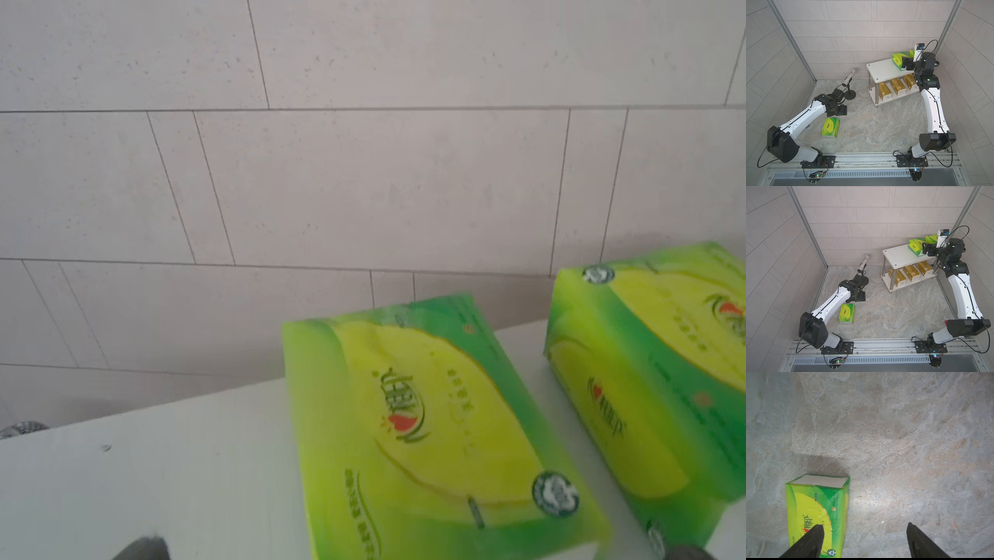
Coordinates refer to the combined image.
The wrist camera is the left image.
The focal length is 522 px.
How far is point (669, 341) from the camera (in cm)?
23.1
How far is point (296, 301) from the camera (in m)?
0.48
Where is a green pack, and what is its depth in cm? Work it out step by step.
Position in the image: (441, 474)
Edges: (306, 514), (573, 468)
Apparent size = sqrt((573 - 306)**2 + (514 - 468)**2) = 271 px
True size ~ 9.6 cm
Depth = focal length * true size / apparent size = 522 * 9.6 / 271 = 18.5 cm
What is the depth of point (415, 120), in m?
0.37
